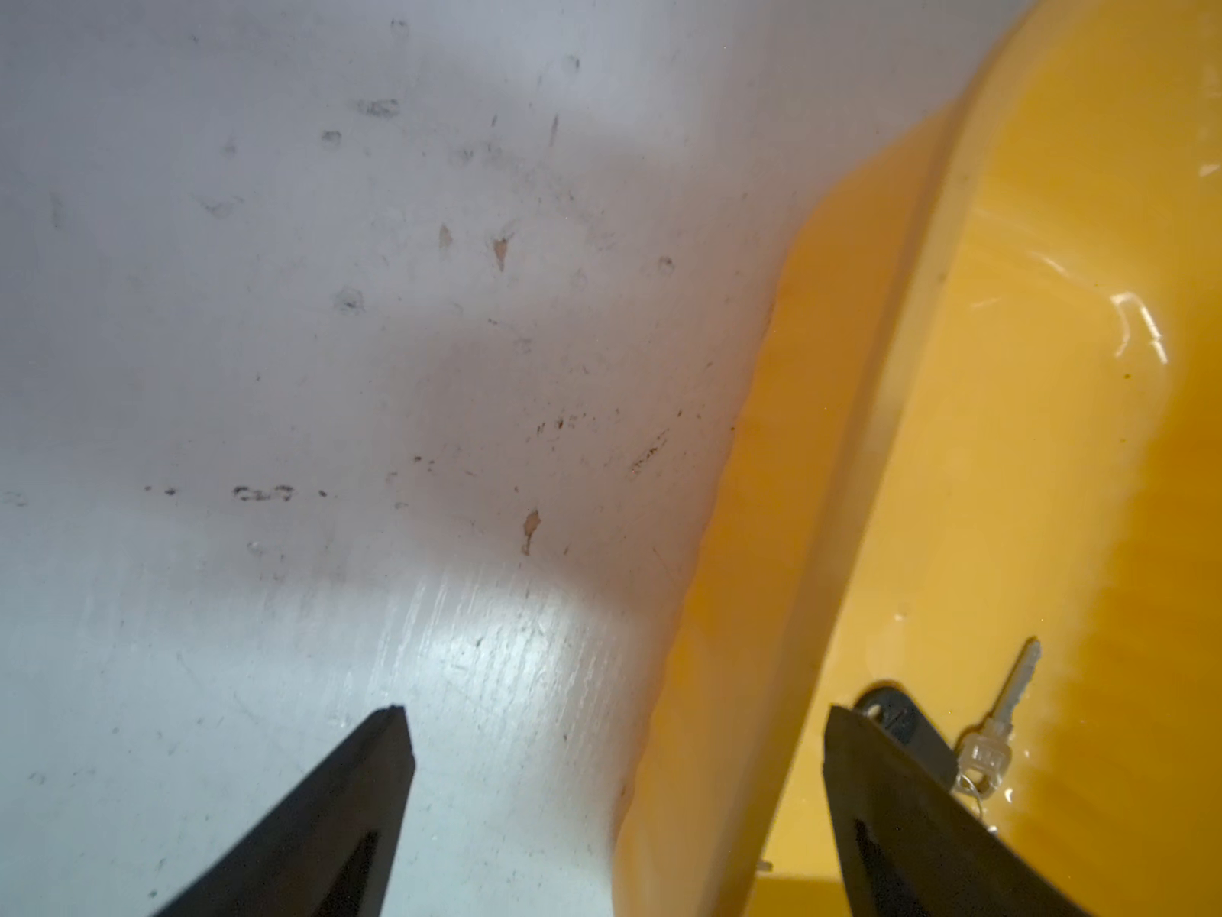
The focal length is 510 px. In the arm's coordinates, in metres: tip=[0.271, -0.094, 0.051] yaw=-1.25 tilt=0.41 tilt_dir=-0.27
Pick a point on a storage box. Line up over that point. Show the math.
Storage box: at (868, 444)
Where the gripper would land: (575, 634)
Offset right in the image ≈ 0.031 m
Offset up in the image ≈ 0.053 m
Image right, in the arm's axes = (cos(yaw), sin(yaw)) = (cos(-1.25), sin(-1.25)) = (0.315, -0.949)
Image up, in the arm's axes = (-sin(yaw), cos(yaw)) = (0.949, 0.315)
Move = offset right × image right + offset up × image up = 0.031 × (0.315, -0.949) + 0.053 × (0.949, 0.315) = (0.060, -0.013) m
New position = tip + move = (0.271, -0.094) + (0.060, -0.013) = (0.331, -0.107) m
Distance to move = √(0.060² + (-0.013)²) = 0.061 m
Already lined up (within 0.02 m)? 0.061 ≥ 0.02, so no
